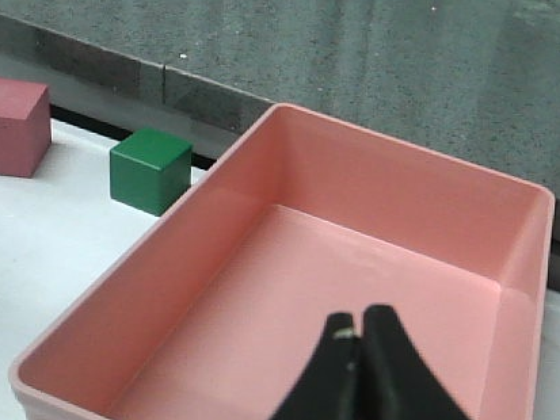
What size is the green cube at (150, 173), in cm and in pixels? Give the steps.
Physical size ~ 7.2 cm
Edge pixels: (150, 129), (150, 212)
Apparent size = 212 - 129 = 83 px
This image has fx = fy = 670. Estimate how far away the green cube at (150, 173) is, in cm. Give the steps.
Distance = focal length * physical size / apparent size = 670 * 7.2 / 83 = 58.1 cm
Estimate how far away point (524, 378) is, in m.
0.378
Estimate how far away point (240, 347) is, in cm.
45.9
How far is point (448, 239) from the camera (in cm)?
56.8
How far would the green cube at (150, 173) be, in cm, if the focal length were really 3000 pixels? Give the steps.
Distance = focal length * physical size / apparent size = 3000 * 7.2 / 83 = 260.2 cm
